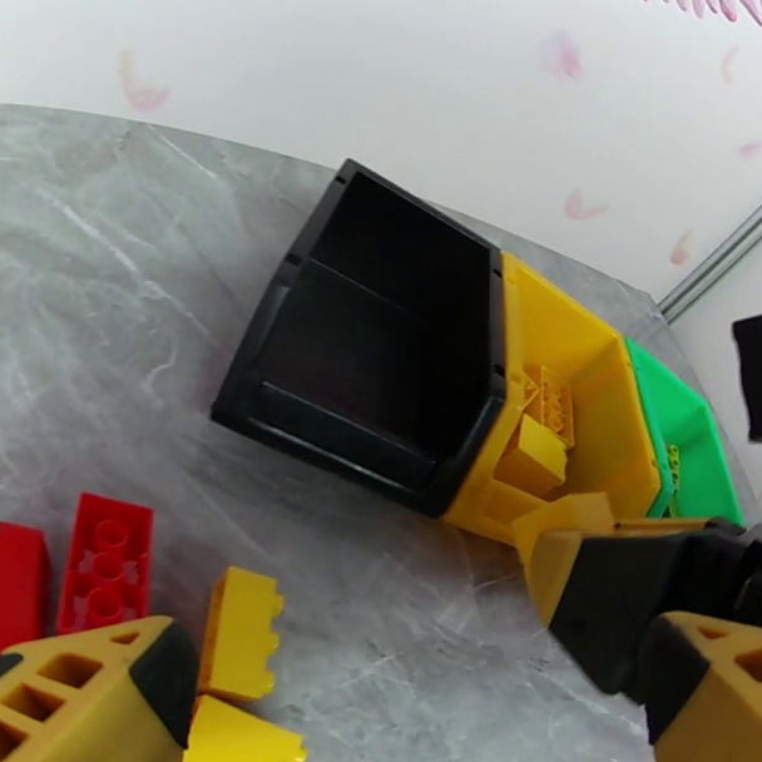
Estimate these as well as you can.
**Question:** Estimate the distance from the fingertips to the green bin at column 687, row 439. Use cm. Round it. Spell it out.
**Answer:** Forty centimetres

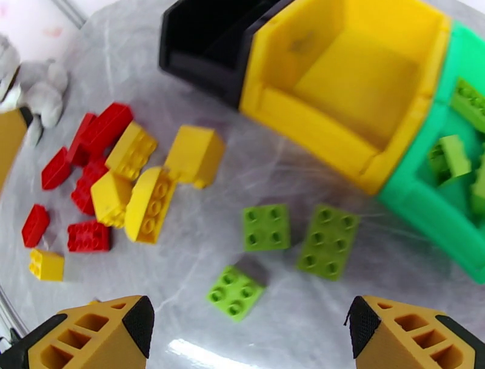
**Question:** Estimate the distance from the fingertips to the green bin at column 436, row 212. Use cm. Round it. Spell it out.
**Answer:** Thirteen centimetres

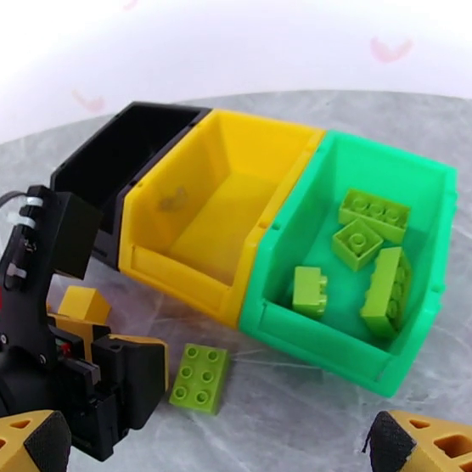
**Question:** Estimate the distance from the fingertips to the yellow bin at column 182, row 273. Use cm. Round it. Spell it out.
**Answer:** Nineteen centimetres

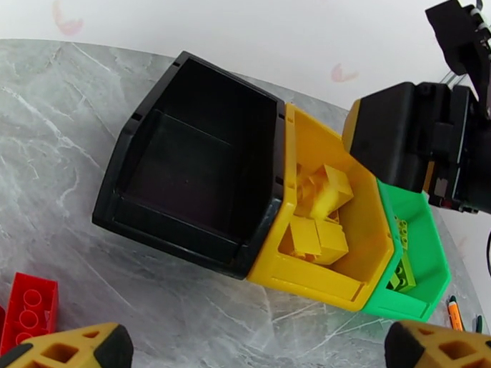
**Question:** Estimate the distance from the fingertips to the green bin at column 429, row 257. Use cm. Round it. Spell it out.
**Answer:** Thirty-one centimetres

